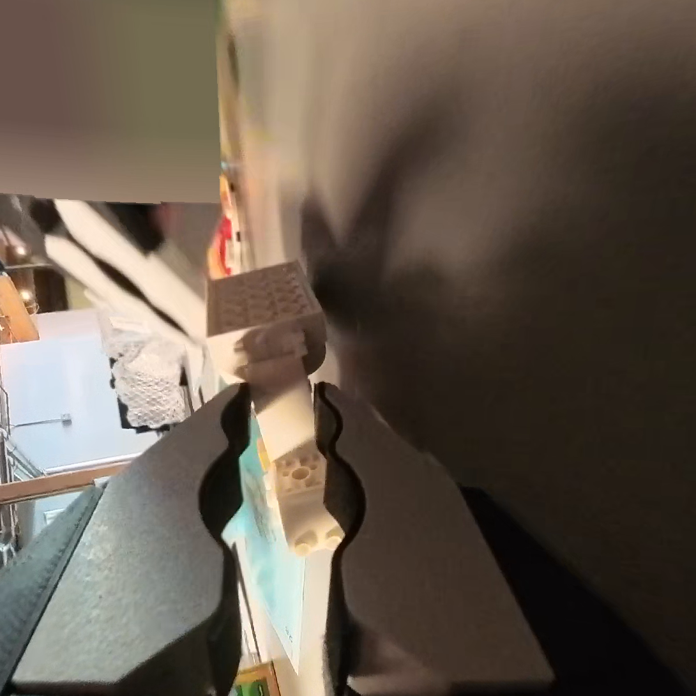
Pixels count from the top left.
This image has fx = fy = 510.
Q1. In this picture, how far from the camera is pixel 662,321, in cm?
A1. About 6.7 centimetres.

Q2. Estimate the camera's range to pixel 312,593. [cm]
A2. The depth is 23.4 centimetres.

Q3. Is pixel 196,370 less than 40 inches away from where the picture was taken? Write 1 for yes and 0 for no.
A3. 1

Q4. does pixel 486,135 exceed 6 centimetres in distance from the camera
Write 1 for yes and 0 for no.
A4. 1

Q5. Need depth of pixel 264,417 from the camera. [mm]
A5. Around 143 millimetres.

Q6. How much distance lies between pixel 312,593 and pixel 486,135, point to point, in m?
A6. I get 0.212 metres.

